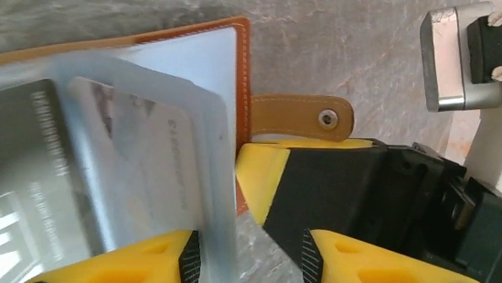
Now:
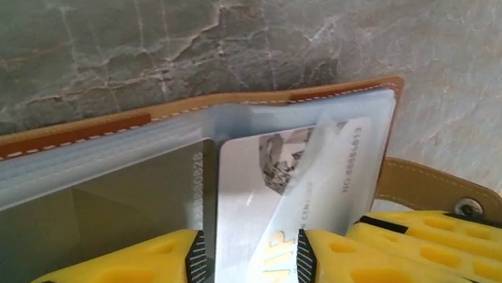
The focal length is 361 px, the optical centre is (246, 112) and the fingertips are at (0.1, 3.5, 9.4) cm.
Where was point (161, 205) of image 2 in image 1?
[6, 140]
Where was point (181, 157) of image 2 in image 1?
[18, 95]
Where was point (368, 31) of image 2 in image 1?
out of view
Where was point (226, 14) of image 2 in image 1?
out of view
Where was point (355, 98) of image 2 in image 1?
[198, 37]
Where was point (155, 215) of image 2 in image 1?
[4, 150]
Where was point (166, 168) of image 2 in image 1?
[3, 105]
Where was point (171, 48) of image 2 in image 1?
out of view
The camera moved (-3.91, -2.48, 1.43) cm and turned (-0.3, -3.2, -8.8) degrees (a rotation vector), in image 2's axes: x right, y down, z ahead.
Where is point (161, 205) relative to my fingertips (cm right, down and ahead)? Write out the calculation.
Same point in image 1: (6, 140)
Lens distortion: small
With the camera's turn undone = (6, 140) rotated by (0.3, 3.2, 8.8) degrees = (33, 103)
Parallax in x = 33 - 161 = -128 px
Pixels from centre = 33 - 246 = -213 px
Depth = (focal length × move right - pixels from centre × move ahead) / parallax = (361 × (-3.91) - (-213) × 1.43) / (-128) = (-1411.51 - (-304.59)) / (-128) = -1106.92 / (-128) = 8.6 cm
Right of the camera = (x - centre x) × depth / focal length = (161 - 246) × 8.6 / 361 = -2.0 cm
Down from the camera = (y - centre y) × depth / focal length = (205 - 112) × 8.6 / 361 = 2.2 cm
Offset = (right, down, depth) - fingertips = (-2.0, 2.2, 8.6) - (0.1, 3.5, 9.4) = (-2.1, -1.3, -0.8) cm
Between the fingers? maybe
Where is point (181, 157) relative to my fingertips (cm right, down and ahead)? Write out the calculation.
Same point in image 1: (18, 95)
Lens distortion: small
With the camera's turn undone = (18, 95) rotated by (0.3, 3.2, 8.8) degrees = (50, 62)
Parallax in x = 50 - 181 = -131 px
Pixels from centre = 50 - 246 = -196 px
Depth = (focal length × move right - pixels from centre × move ahead) / parallax = (361 × (-3.91) - (-196) × 1.43) / (-131) = (-1411.51 - (-280.28)) / (-131) = -1131.23 / (-131) = 8.6 cm
Right of the camera = (x - centre x) × depth / focal length = (181 - 246) × 8.6 / 361 = -1.5 cm
Down from the camera = (y - centre y) × depth / focal length = (157 - 112) × 8.6 / 361 = 1.1 cm
Offset = (right, down, depth) - fingertips = (-1.5, 1.1, 8.6) - (0.1, 3.5, 9.4) = (-1.6, -2.4, -0.8) cm
Between the fingers? no
